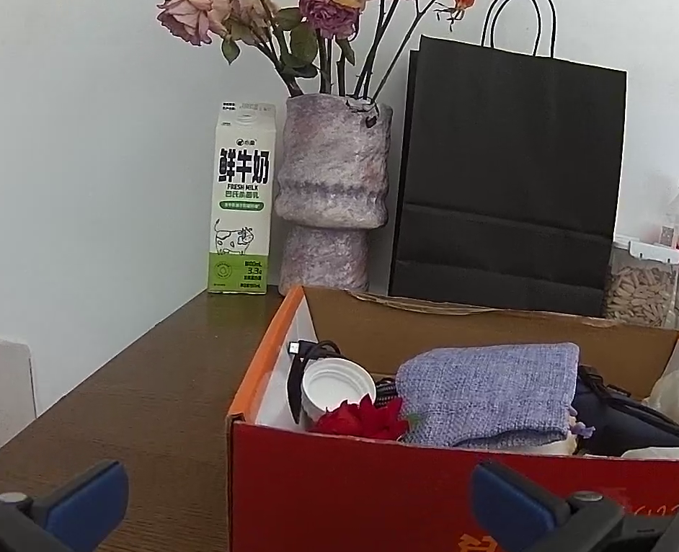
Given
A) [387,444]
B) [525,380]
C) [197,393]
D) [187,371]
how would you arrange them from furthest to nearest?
[187,371]
[197,393]
[525,380]
[387,444]

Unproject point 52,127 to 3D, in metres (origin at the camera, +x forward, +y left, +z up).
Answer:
(0.722, 0.433, 0.238)

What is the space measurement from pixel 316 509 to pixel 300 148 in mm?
471

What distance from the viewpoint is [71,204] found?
741 mm

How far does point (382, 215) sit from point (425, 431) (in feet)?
1.319

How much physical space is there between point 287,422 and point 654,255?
53.6 centimetres

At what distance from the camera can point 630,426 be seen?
0.262 metres

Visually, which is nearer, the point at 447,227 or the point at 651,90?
the point at 447,227

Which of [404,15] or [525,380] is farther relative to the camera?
[404,15]

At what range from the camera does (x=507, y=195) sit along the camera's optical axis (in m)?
0.584

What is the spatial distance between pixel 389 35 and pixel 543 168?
259 mm

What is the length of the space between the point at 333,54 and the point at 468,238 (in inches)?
9.93

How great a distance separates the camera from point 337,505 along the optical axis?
178 millimetres

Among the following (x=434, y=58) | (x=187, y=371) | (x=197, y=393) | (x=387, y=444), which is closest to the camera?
(x=387, y=444)

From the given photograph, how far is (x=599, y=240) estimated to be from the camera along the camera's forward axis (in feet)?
1.882

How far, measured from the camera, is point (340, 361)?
0.305 meters

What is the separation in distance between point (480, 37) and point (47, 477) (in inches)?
26.58

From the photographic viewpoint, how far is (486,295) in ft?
1.967

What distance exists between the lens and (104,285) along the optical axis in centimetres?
75.9

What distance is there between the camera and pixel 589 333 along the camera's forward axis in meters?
0.393

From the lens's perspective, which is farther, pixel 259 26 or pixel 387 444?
pixel 259 26

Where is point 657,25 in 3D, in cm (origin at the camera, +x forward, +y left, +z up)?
(62.2, -46.5, 37.4)

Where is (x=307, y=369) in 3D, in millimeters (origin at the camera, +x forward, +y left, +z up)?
(293, 17, -51)
